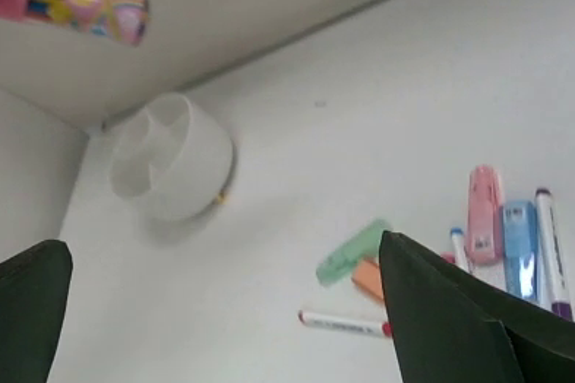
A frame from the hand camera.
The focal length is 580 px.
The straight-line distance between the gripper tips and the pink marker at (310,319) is 41.3 cm.
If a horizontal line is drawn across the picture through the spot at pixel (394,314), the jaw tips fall above it.
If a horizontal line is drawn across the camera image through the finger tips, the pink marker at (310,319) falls below it.
